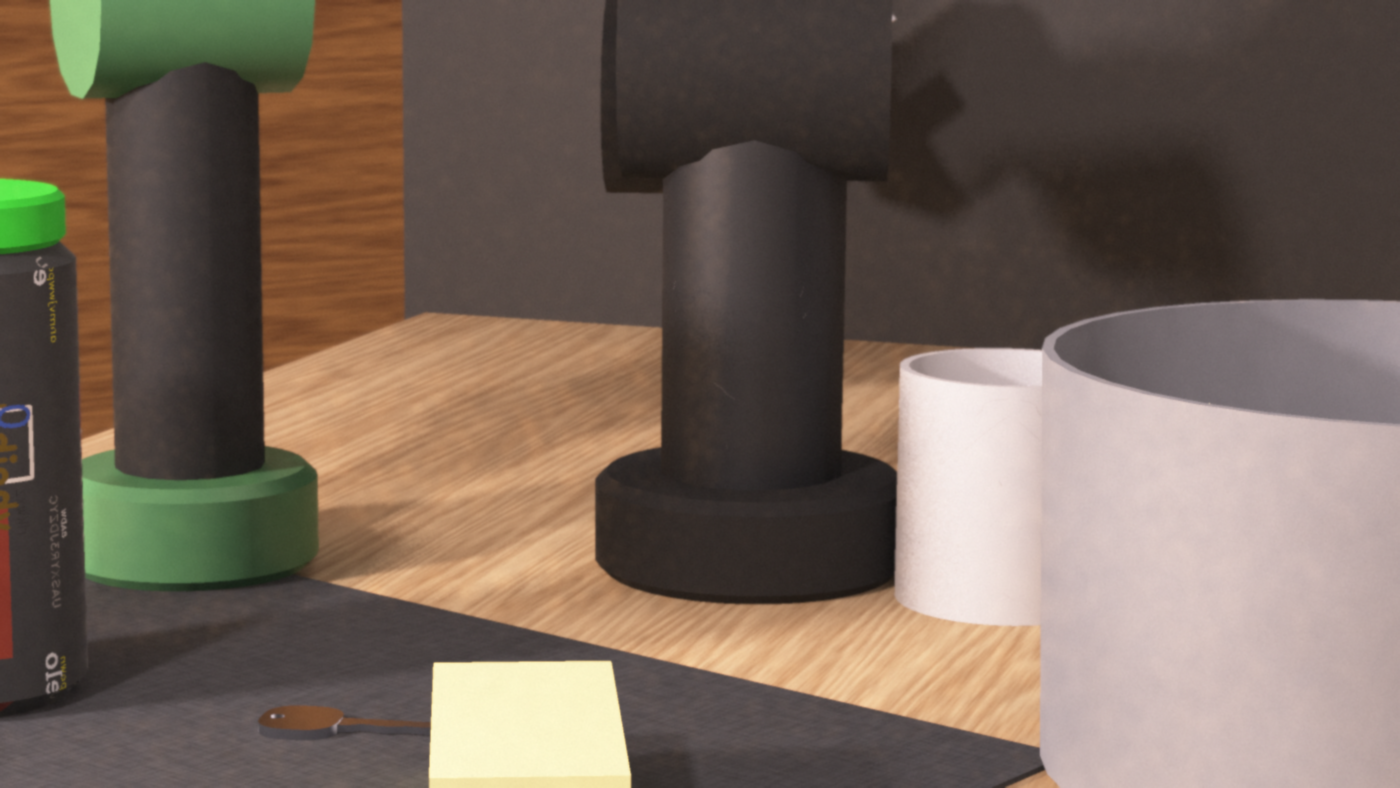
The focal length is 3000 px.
The key seen at 327,723 is at a depth of 84.8 cm.
Along the camera's viewing axis, the block seen at 526,726 is 75.3 cm out.
The 3D distance between the block seen at 526,726 and the key seen at 327,723 comes to 11.3 cm.
For the surface at 891,456 versus the surface at 842,572, the deeper object is the surface at 891,456.
Out of the surface at 799,681 and the surface at 1109,98, closest to the camera is the surface at 799,681.
Looking through the camera, the surface at 879,475 is about 103.8 cm away.
The z-distance from the camera to the surface at 141,421 is 101.1 cm.
